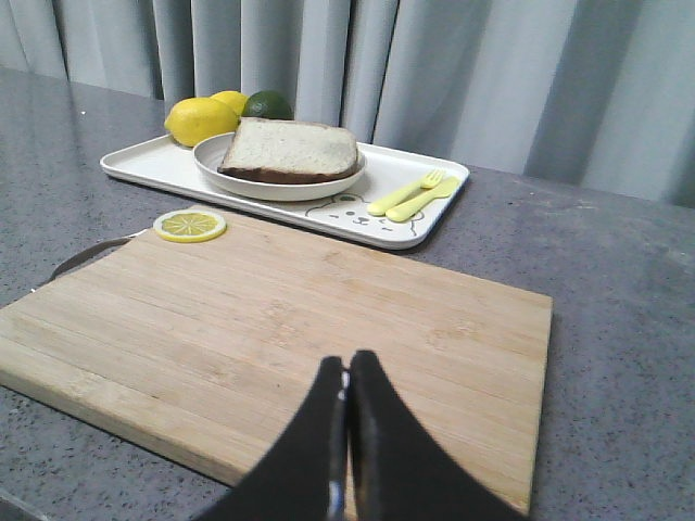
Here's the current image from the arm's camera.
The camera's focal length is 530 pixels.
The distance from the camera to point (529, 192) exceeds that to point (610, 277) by 17.6 cm.
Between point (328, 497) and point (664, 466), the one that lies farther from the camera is point (664, 466).
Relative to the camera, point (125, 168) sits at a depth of 60.9 cm.
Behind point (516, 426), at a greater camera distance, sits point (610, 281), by 18.9 cm.
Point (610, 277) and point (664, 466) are 22.0 cm apart.
